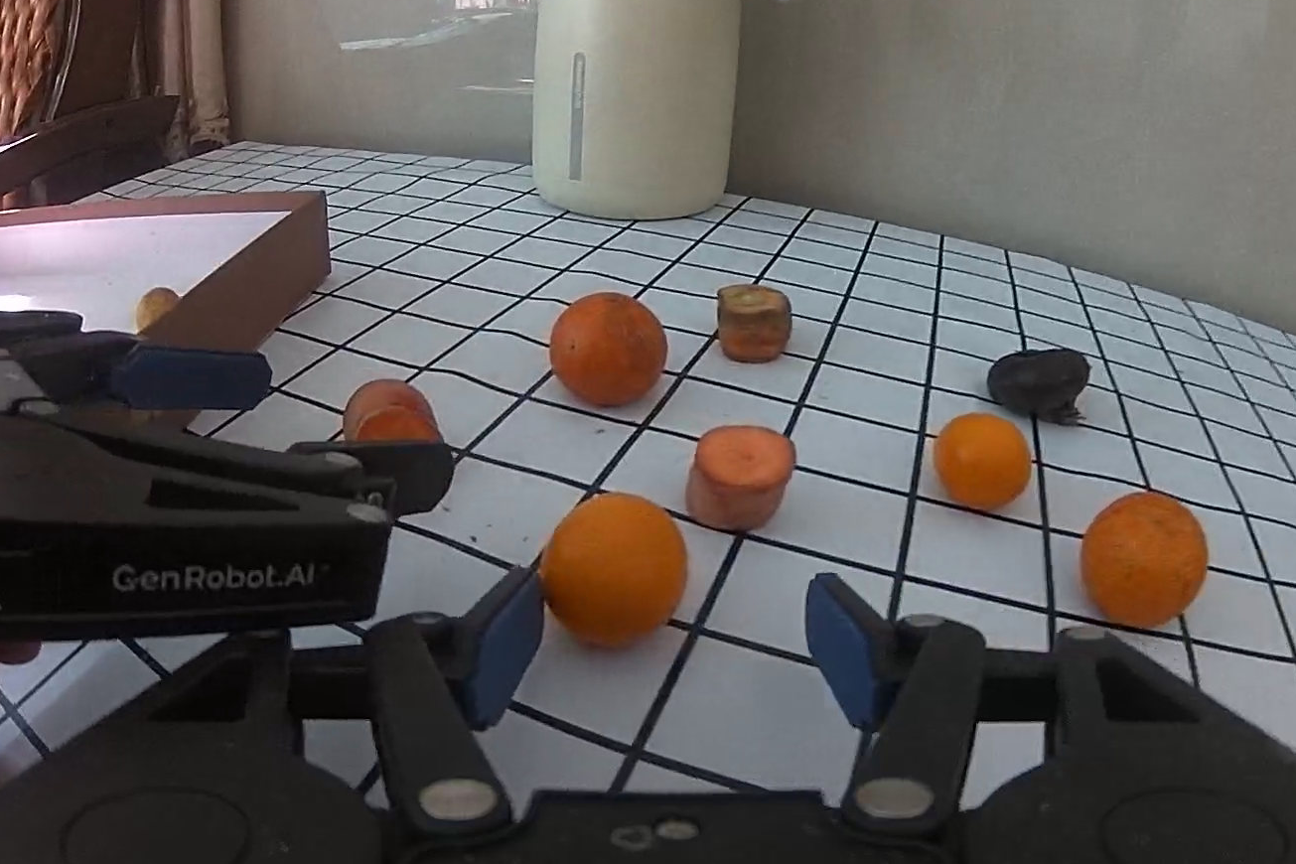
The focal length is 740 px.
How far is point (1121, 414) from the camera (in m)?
0.29
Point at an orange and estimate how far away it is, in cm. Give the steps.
Pixel: (614, 569)
Edges: (561, 624), (669, 515)
Apparent size = sqrt((669 - 561)^2 + (624 - 515)^2) = 153 px
Real size: about 3.1 cm
Distance = focal length * real size / apparent size = 740 * 3.1 / 153 = 15.0 cm
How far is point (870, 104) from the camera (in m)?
0.49
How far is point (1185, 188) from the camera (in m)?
0.42
